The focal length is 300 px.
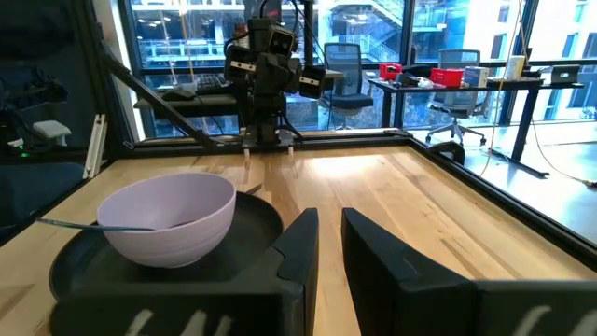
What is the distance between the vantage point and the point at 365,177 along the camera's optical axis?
1.984 ft

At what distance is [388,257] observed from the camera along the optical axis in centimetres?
6.9

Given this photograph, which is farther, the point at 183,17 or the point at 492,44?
the point at 492,44

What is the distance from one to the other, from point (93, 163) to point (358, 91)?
129.64 inches

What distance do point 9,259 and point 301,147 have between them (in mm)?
562

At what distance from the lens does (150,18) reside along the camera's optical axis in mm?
3402

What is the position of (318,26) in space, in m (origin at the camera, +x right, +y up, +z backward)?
(0.167, 1.658, -3.522)

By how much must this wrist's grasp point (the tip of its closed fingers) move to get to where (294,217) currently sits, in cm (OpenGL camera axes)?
(-2.6, -5.6, -35.4)

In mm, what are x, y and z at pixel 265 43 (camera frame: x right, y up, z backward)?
(-78, 251, -605)

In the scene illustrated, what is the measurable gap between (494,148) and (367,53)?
1876 mm

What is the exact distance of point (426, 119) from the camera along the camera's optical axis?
3.841 m

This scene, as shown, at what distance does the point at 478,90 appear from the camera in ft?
8.035

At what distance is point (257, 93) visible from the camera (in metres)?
0.678

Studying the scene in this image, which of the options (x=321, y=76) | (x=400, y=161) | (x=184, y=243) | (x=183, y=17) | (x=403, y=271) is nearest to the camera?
(x=403, y=271)

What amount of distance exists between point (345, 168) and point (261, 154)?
21.4cm

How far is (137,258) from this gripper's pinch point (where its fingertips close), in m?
0.262

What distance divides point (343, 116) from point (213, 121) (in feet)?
8.394

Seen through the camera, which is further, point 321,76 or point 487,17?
point 487,17

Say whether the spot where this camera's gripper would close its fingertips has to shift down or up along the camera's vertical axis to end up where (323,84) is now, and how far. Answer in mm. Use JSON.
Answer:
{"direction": "up", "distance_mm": 188}

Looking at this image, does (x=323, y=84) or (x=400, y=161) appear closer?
(x=323, y=84)

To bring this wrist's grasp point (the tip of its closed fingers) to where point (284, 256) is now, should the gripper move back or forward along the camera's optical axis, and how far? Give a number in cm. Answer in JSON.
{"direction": "back", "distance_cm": 4.1}

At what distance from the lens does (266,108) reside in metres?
0.721

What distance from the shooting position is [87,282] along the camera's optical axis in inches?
12.28

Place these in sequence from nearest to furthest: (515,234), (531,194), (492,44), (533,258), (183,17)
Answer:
(533,258) < (515,234) < (531,194) < (183,17) < (492,44)

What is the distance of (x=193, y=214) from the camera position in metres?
0.409

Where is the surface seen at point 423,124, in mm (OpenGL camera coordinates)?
(1521, 561, -3862)

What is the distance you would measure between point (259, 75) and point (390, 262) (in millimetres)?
534
